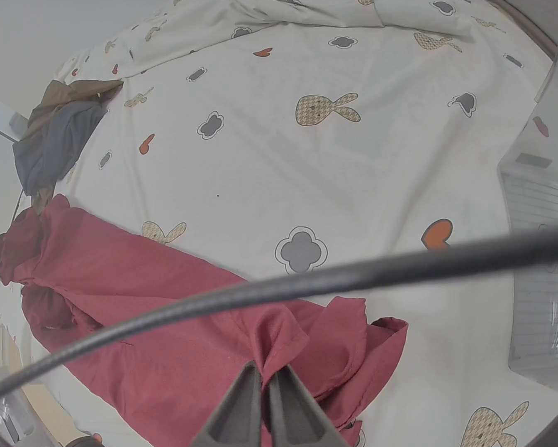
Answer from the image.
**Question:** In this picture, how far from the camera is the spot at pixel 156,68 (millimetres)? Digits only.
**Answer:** 483

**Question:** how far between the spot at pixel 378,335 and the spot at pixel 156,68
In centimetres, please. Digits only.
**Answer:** 74.7

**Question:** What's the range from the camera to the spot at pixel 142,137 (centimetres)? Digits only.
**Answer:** 35.1

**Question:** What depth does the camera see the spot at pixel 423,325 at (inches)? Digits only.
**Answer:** 5.7

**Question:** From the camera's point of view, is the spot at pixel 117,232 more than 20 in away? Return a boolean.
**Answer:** false

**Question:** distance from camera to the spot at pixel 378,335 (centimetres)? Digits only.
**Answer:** 13.9

